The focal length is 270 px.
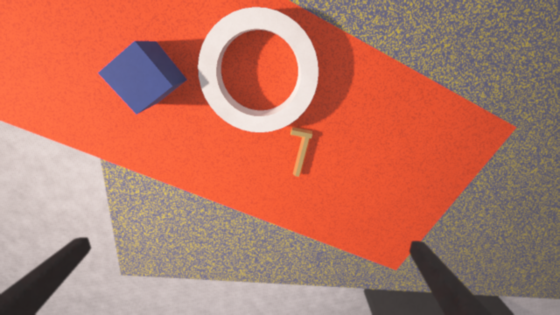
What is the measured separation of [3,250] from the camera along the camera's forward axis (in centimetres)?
142.2

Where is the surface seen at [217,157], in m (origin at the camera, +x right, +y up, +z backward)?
(-0.069, 0.000, -0.299)

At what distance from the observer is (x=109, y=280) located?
1520mm

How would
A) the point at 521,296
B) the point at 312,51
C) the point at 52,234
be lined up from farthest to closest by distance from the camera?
the point at 52,234
the point at 521,296
the point at 312,51

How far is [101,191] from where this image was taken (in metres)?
1.29

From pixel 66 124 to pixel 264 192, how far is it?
22.1 cm

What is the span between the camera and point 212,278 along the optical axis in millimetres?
370

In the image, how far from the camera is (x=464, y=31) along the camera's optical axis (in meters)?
0.25

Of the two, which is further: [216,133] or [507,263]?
[507,263]

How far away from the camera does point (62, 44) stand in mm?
250

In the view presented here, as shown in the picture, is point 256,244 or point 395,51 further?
point 256,244

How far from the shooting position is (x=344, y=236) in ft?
1.13

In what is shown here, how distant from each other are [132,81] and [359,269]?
34.9 cm

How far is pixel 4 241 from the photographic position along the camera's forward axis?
139.8cm

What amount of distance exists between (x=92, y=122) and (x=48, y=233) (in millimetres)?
1547

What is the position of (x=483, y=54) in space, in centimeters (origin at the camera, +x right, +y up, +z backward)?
(19.9, 10.0, -26.3)

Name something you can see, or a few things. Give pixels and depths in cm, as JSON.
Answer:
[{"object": "hex key", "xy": [302, 148], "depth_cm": 28.8}, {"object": "block", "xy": [143, 75], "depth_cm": 22.2}]

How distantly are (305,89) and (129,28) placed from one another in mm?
170
